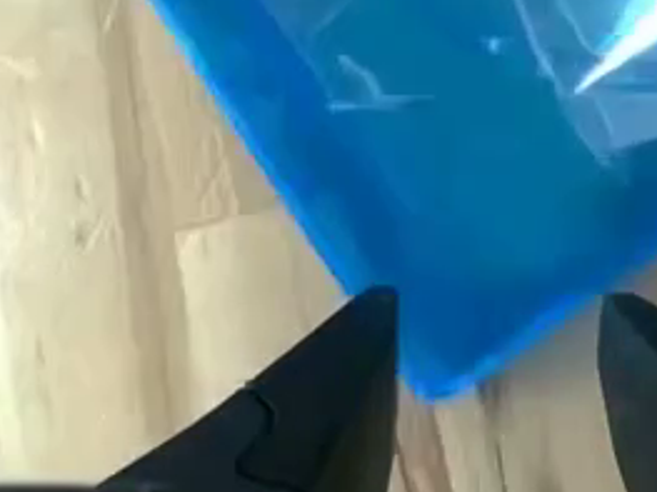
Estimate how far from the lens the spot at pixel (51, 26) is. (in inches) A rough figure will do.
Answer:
7 inches
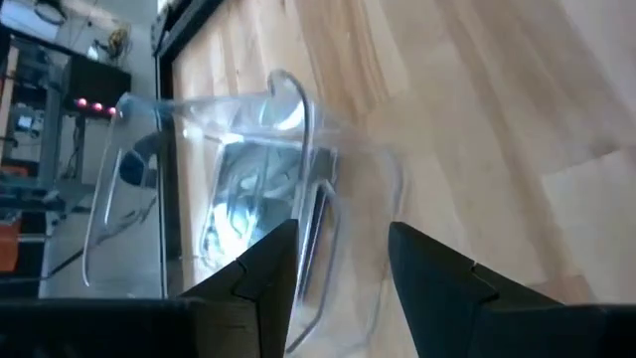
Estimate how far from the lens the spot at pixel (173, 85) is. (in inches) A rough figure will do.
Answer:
18 inches
